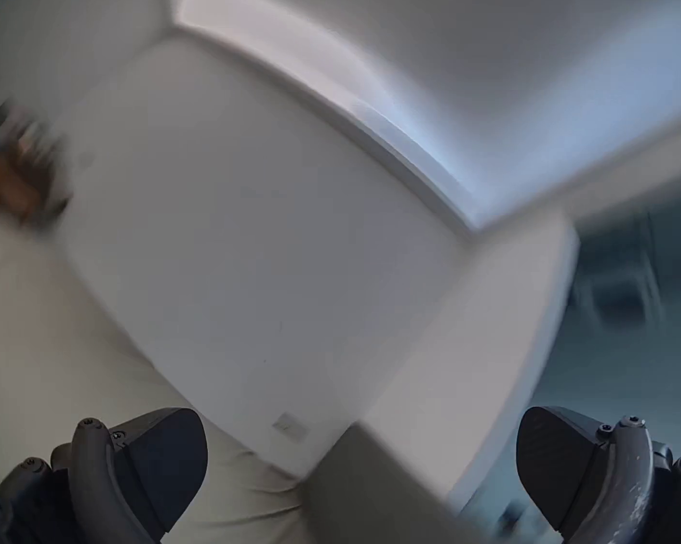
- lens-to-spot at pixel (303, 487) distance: 1.06 m
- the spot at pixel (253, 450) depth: 1.22 m
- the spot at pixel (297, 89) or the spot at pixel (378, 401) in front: The spot at pixel (378, 401)
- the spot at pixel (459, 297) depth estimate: 1.62 m
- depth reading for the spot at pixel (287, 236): 1.52 m
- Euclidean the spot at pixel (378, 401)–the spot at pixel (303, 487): 0.62 m
